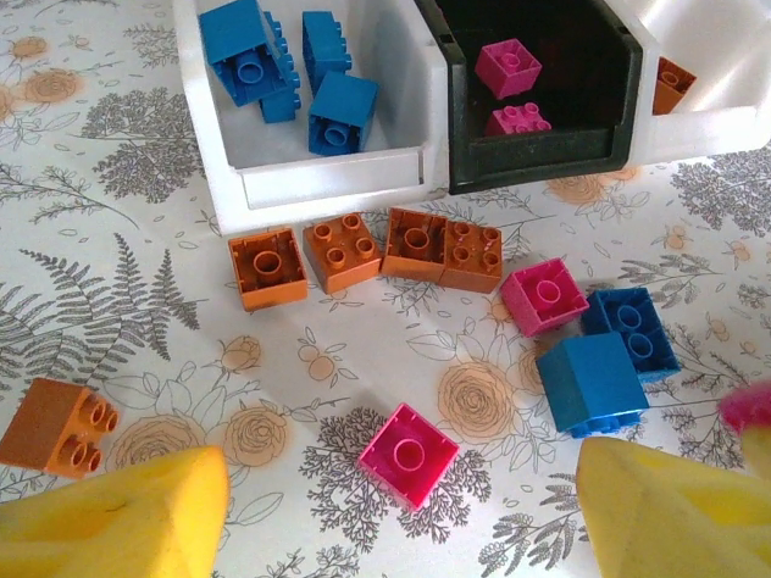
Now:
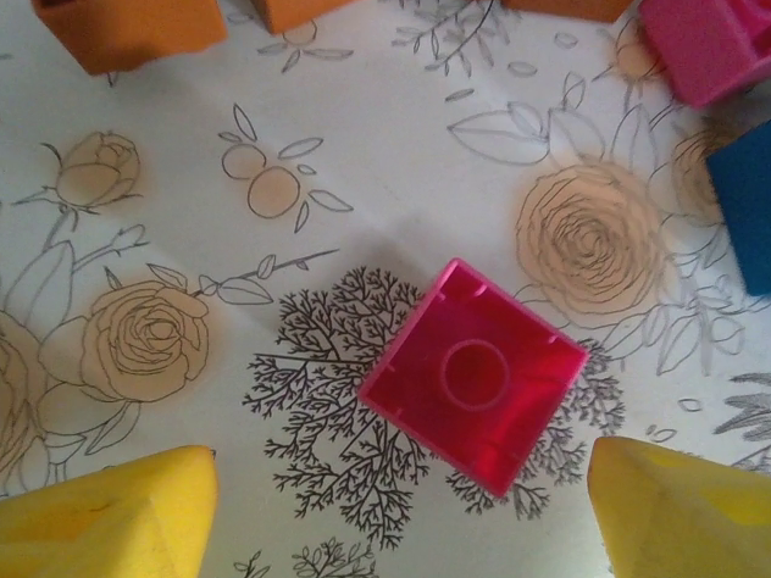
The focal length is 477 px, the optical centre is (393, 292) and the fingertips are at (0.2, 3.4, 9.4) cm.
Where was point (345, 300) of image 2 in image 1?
[352, 422]
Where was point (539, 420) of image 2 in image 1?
[436, 477]
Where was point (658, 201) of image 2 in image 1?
[511, 381]
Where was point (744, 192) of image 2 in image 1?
[550, 378]
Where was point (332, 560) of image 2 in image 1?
[336, 556]
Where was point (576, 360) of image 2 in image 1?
[453, 451]
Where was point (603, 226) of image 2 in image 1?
[482, 392]
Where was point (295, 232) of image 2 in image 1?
[330, 387]
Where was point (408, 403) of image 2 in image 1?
[379, 465]
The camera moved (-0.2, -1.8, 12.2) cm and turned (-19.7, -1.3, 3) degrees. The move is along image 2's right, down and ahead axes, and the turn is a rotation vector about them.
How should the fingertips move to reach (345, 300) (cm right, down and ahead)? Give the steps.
Same point in image 1: (352, 422)
Lens distortion: too large to triangulate
Depth by eye ~ 10.8 cm
Right of the camera = (x - centre x) * depth / focal length = (345 - 393) * 10.8 / 477 = -1.1 cm
Down from the camera = (y - centre y) * depth / focal length = (300 - 292) * 10.8 / 477 = 0.2 cm
Offset = (right, down, depth) - fingertips = (-1.1, 0.2, 10.8) - (0.2, 3.4, 9.4) = (-1.3, -3.2, 1.4) cm
Is that point where the fingertips would close? no
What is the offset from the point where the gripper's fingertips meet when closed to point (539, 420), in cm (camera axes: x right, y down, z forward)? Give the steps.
Same point in image 1: (436, 477)
Lens distortion: small
Corrected for the turn = (436, 477) rotated by (19.7, 1.3, -3) degrees = (449, 302)
Parallax in y = 302 - 420 = -118 px
Pixels from centre = 302 - 292 = 10 px
Depth = (focal length * move down - pixels from centre * move ahead) / parallax = (477 * (-1.8) - 10 * 12.2) / (-118) = (-858.6 - 122) / (-118) = -980.6 / (-118) = 8.3 cm
Right of the camera = (x - centre x) * depth / focal length = (539 - 393) * 8.3 / 477 = 2.5 cm
Down from the camera = (y - centre y) * depth / focal length = (420 - 292) * 8.3 / 477 = 2.2 cm
Offset = (right, down, depth) - fingertips = (2.5, 2.2, 8.3) - (0.2, 3.4, 9.4) = (2.3, -1.2, -1.1) cm
Is that point where the fingertips would close? maybe
